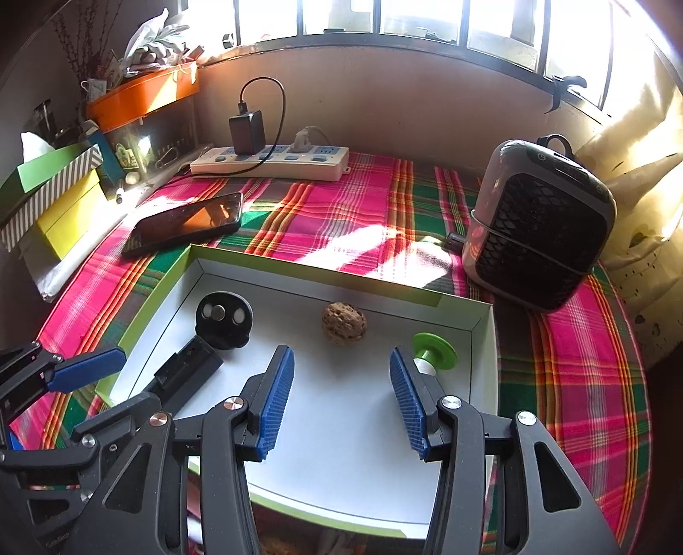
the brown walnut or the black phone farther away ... The black phone.
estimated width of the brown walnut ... 1.1 inches.
